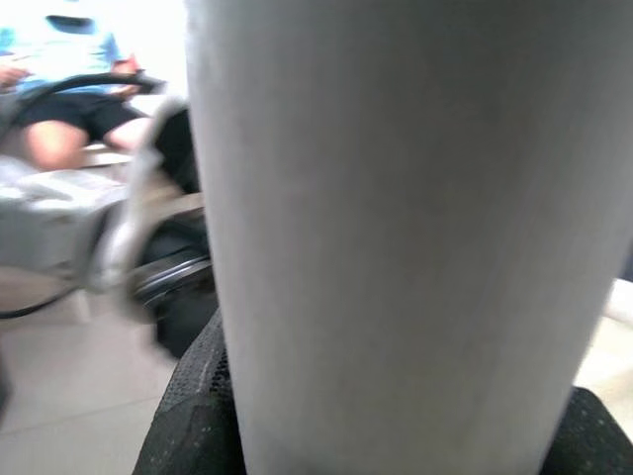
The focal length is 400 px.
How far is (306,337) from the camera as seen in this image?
54mm

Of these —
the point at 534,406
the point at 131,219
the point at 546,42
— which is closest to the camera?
the point at 546,42

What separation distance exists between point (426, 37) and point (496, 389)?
46 millimetres

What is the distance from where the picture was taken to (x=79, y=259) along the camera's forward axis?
17.6 cm

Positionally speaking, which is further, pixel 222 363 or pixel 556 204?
pixel 222 363

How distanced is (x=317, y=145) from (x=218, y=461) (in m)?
0.049

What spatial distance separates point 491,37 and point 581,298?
3.6cm

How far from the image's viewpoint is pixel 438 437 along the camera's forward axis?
0.058 metres

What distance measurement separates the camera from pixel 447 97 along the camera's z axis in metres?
0.041

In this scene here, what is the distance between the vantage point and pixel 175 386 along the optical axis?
0.219ft

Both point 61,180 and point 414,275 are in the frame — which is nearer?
point 414,275

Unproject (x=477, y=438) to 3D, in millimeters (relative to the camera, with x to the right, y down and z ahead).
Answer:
(23, 30, 59)

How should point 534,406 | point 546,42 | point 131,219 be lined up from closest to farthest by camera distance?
point 546,42
point 534,406
point 131,219

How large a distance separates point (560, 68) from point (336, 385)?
46 millimetres

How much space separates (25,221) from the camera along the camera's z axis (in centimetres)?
19.1

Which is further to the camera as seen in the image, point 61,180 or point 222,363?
point 61,180

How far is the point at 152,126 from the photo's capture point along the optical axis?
138 mm

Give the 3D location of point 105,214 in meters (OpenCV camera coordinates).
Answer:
(-0.086, -0.007, 0.161)

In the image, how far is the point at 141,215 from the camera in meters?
0.156

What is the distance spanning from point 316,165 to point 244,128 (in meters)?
0.011

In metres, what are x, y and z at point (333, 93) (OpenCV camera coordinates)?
(0.002, -0.015, 0.043)

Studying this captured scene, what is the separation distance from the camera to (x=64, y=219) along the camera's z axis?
171 millimetres

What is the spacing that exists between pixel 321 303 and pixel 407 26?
0.108ft
